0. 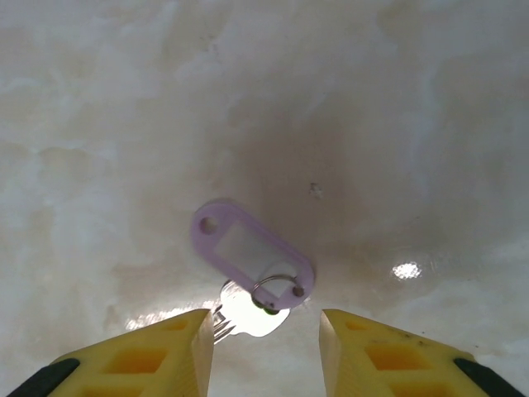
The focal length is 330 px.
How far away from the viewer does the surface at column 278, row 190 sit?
Roughly 11.2 centimeters

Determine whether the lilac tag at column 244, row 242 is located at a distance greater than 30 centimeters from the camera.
No

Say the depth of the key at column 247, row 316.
Roughly 12.3 centimeters

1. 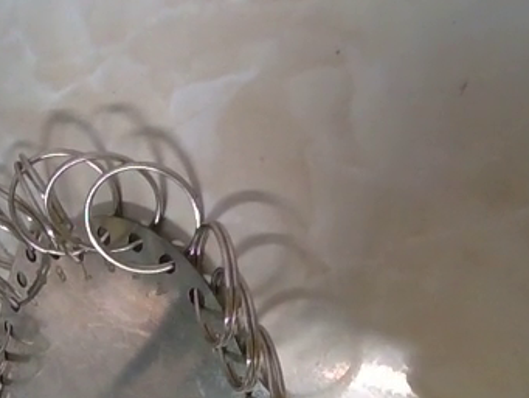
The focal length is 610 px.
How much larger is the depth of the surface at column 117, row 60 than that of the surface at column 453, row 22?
Roughly 3.8 centimeters

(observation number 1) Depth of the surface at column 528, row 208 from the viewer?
Roughly 8.3 centimeters

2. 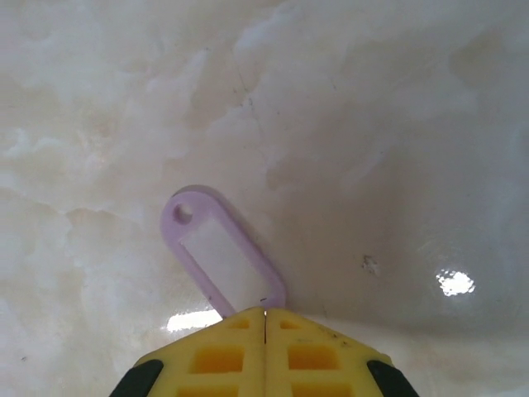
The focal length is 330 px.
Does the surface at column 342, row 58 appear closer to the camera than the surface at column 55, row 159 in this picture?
Yes

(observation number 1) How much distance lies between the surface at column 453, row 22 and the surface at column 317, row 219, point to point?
Roughly 3.8 centimeters

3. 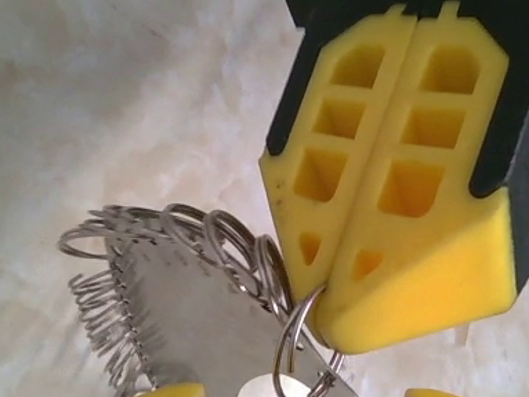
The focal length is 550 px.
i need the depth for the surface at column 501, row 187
Roughly 8.4 centimeters

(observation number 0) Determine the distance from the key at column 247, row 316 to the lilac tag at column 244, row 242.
Roughly 3.0 centimeters

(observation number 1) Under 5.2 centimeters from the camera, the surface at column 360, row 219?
No

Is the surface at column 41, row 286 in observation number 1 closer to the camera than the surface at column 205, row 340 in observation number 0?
No

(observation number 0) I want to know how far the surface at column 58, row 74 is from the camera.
Roughly 11.1 centimeters

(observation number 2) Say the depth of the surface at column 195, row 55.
Roughly 9.1 centimeters

